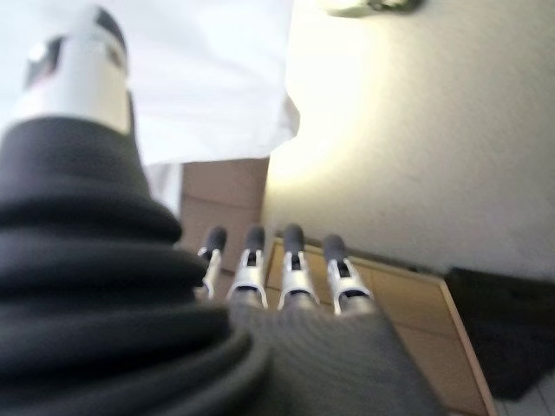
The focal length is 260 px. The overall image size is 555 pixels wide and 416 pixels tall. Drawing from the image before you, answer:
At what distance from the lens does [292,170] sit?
58.9 cm

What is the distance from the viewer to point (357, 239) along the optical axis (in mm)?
666

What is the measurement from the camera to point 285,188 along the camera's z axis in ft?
2.01

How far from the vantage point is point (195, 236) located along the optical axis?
1.734ft

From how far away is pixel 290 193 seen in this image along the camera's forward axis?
0.62m

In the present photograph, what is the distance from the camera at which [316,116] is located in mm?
529

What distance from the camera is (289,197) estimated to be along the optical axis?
0.62m

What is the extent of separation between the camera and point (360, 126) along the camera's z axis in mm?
534

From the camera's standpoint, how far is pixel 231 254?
1.817ft
